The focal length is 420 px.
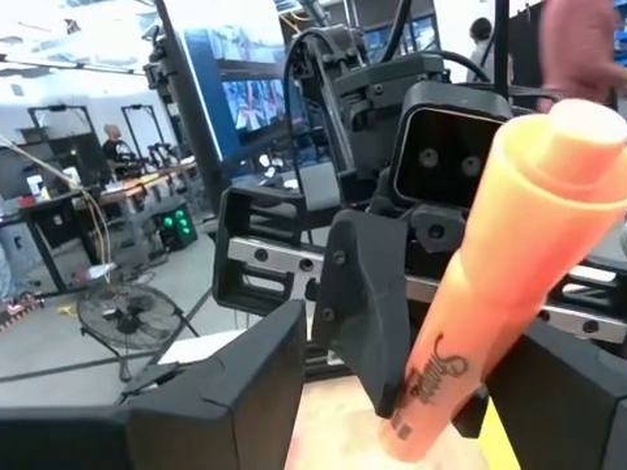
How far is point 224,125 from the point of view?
916 mm

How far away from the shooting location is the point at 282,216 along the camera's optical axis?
193mm

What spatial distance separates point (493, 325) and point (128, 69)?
5.451 m

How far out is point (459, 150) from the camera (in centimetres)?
17.9

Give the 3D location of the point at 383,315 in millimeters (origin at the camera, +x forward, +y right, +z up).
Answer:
(125, 21, -24)

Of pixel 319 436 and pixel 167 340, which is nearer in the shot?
pixel 319 436

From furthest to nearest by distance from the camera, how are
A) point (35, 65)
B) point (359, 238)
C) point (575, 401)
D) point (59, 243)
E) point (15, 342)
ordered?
point (35, 65), point (59, 243), point (15, 342), point (359, 238), point (575, 401)

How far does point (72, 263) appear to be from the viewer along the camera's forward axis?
159.50 inches

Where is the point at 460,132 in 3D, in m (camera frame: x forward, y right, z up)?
(0.175, 0.062, 0.043)

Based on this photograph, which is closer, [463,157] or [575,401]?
[575,401]

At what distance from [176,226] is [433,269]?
474.2cm

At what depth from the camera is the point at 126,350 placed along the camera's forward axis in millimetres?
2449

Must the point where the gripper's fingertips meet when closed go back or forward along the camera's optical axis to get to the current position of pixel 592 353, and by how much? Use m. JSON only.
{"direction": "back", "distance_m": 0.040}

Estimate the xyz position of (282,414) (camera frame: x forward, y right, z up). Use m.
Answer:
(0.083, -0.006, -0.035)

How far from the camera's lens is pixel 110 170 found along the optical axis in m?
4.471

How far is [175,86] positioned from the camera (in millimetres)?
863

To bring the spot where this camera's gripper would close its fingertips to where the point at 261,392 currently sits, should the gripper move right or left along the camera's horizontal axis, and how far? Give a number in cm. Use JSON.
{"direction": "left", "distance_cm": 2.7}

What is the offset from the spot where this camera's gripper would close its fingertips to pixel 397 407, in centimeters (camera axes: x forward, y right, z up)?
(0.2, 0.4, -2.6)

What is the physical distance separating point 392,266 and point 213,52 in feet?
2.974

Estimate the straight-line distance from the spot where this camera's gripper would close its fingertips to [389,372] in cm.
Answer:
1.6

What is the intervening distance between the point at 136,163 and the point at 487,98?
511.2 cm

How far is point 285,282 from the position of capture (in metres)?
0.198

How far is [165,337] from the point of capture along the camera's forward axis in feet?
7.916

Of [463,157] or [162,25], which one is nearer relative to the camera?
[463,157]

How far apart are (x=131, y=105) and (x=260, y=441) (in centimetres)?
534.2

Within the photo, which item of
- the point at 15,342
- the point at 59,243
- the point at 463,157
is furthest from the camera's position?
the point at 59,243

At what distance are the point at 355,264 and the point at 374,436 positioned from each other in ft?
1.123
